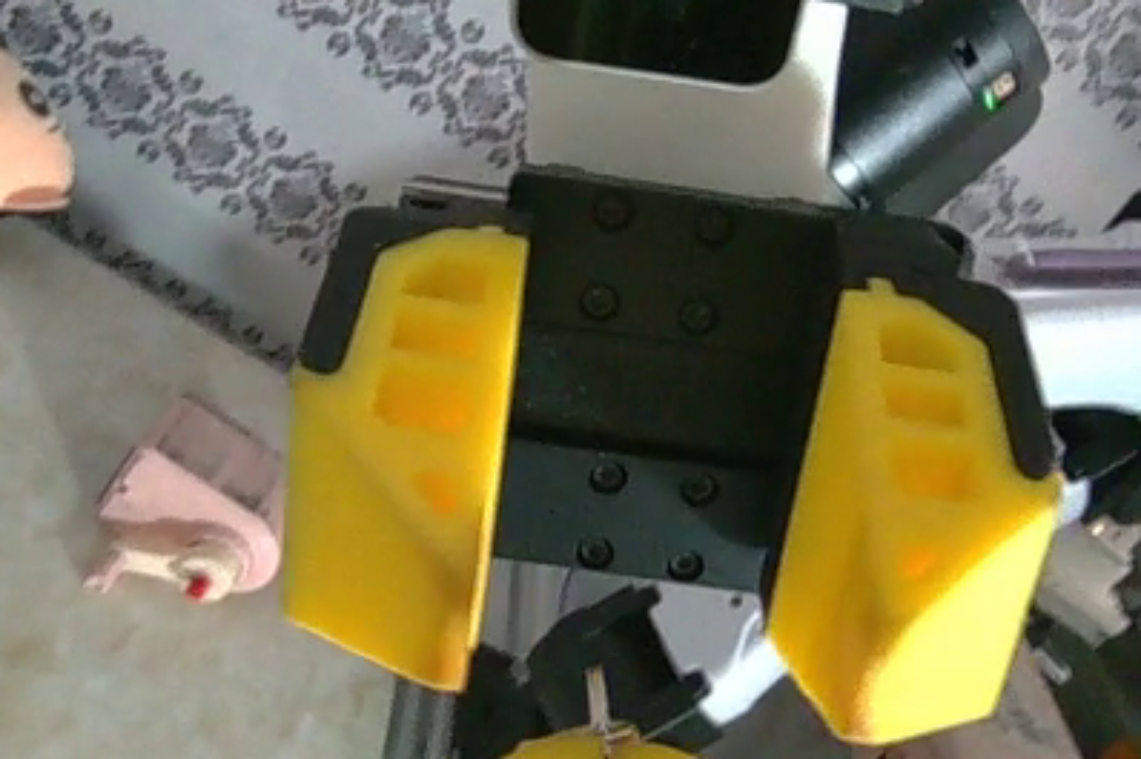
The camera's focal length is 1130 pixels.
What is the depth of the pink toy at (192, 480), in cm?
55.3
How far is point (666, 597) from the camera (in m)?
0.525
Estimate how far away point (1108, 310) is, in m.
0.385
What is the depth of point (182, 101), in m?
0.697
